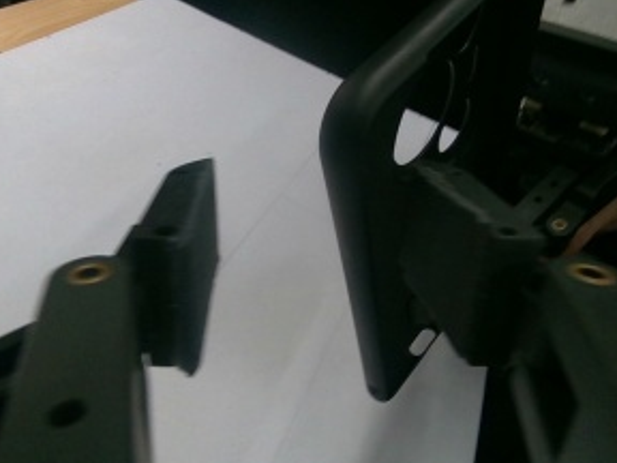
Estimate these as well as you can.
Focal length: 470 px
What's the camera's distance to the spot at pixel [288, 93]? 524 mm.
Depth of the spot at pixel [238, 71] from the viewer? 525 mm.
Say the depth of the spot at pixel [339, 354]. 311 mm.
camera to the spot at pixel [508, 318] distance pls 89 mm.
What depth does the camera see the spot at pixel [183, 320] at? 88 mm.
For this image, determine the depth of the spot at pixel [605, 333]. 67 mm.
